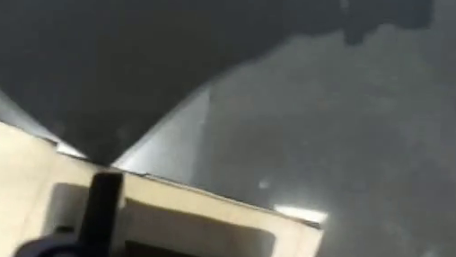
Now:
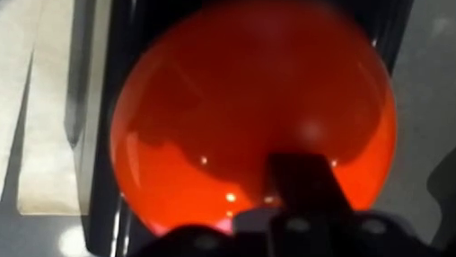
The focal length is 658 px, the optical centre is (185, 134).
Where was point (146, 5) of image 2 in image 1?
out of view
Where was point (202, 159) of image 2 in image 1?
out of view
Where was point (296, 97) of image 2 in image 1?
out of view
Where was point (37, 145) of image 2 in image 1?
out of view
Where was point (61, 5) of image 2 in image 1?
out of view
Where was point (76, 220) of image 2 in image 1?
out of view
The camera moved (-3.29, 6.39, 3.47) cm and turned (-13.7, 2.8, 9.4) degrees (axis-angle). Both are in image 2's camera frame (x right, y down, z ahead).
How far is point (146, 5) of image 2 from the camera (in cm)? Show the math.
In image 1: out of view, so can't triangulate
Depth ≈ 18.5 cm
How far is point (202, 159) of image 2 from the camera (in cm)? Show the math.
In image 1: out of view, so can't triangulate
Depth ≈ 17.2 cm
